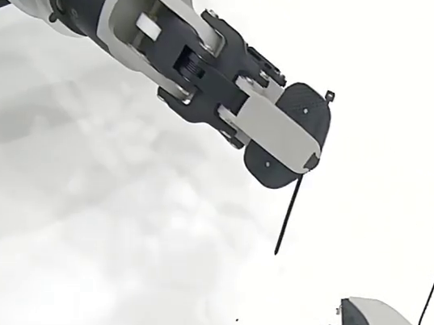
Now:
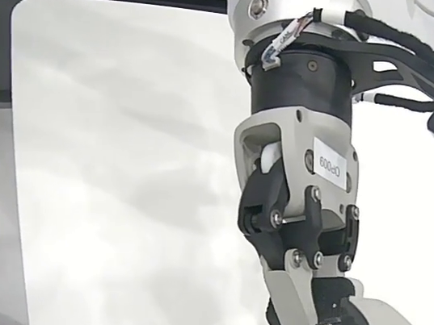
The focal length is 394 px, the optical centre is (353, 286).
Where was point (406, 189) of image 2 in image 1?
[334, 90]
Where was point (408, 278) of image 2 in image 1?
[374, 187]
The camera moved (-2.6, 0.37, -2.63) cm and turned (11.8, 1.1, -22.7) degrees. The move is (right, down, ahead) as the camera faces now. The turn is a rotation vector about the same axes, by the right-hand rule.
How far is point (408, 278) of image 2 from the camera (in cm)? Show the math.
Match in image 1: (374, 187)
Lens distortion: small
With the camera's turn undone = (374, 187) rotated by (-11.8, -1.1, 22.7) degrees = (386, 282)
Parallax in x = 386 − 408 = -22 px
Pixels from centre = 386 − 353 = 33 px
Depth = (focal length × move right − pixels from centre × move ahead) / parallax = (394 × (-2.6) − 33 × (-2.63)) / (-22) = (-1024.4 − (-86.79)) / (-22) = -937.61 / (-22) = 42.6 cm
